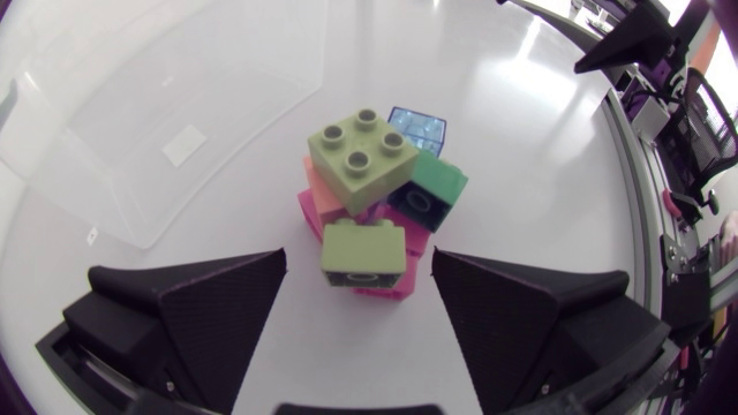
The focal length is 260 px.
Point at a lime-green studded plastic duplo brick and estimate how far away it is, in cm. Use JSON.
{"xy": [362, 153], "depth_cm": 9.0}
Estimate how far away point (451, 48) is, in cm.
30.5
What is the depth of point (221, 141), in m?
0.209
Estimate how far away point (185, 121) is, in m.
0.225
